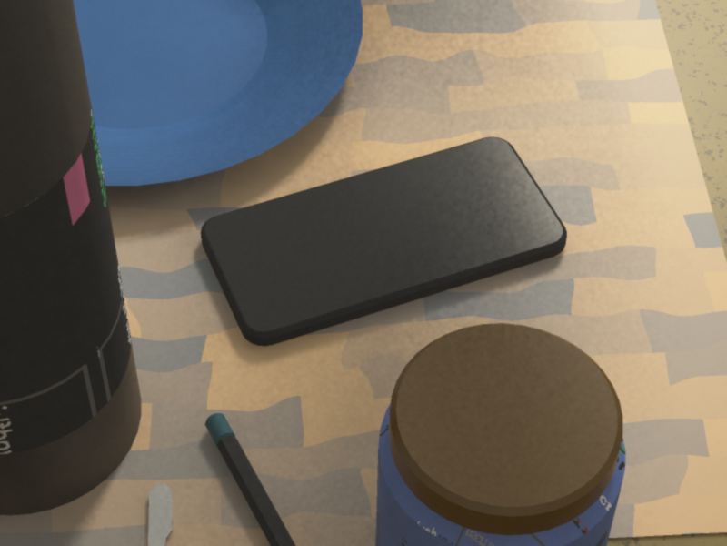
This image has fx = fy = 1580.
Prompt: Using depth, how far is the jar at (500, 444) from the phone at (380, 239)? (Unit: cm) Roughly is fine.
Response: 18 centimeters

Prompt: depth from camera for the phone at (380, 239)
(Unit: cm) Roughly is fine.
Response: 65 centimeters

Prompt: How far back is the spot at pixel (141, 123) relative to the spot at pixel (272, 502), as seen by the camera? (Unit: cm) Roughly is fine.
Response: 12 centimeters

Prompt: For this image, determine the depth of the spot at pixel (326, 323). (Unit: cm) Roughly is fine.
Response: 63 centimeters

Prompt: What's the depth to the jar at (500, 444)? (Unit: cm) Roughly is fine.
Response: 48 centimeters

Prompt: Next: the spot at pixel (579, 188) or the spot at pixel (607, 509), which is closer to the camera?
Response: the spot at pixel (607, 509)

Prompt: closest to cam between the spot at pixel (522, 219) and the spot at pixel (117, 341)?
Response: the spot at pixel (117, 341)

